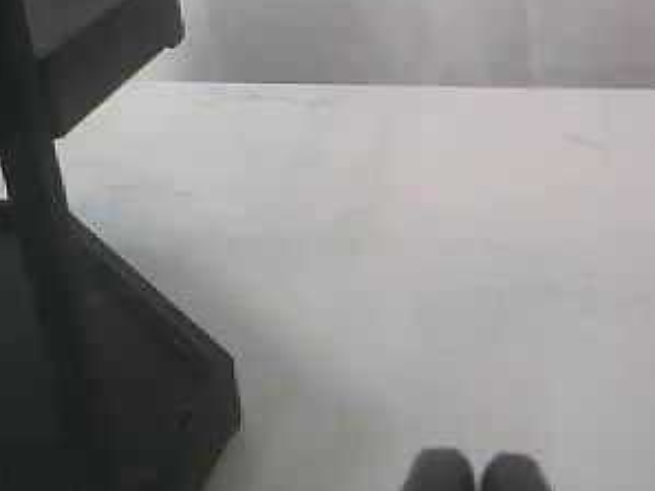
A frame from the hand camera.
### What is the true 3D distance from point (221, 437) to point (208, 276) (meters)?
0.123

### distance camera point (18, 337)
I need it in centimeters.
44.2

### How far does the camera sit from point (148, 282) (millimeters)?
462

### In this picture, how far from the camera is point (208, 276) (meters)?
0.504

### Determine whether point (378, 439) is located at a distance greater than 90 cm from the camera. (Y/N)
N

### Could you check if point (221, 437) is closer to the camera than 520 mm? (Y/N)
Y

